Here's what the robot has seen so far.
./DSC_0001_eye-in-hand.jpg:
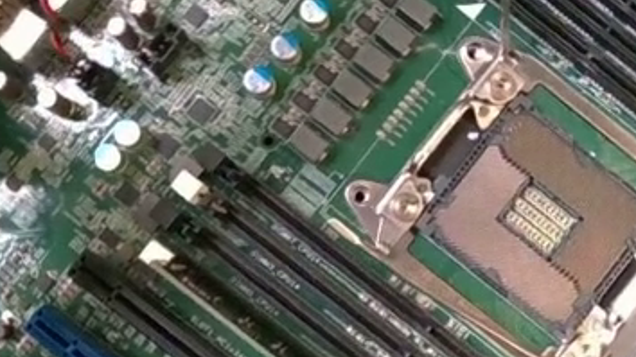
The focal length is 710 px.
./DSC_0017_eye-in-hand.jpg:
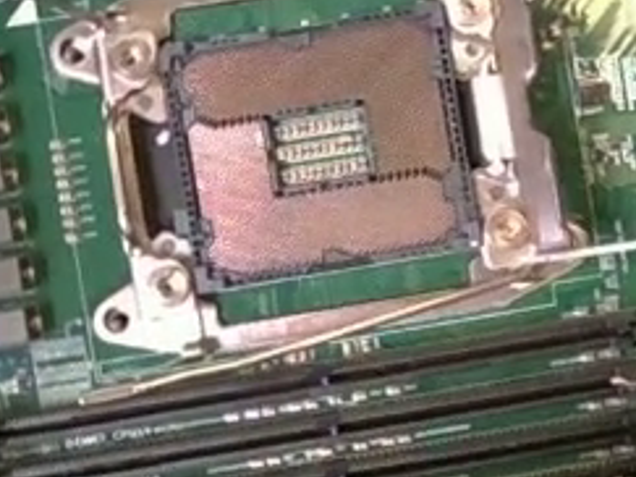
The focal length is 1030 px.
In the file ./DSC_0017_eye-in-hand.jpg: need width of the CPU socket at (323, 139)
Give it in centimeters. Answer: I'd say 5.8 cm.
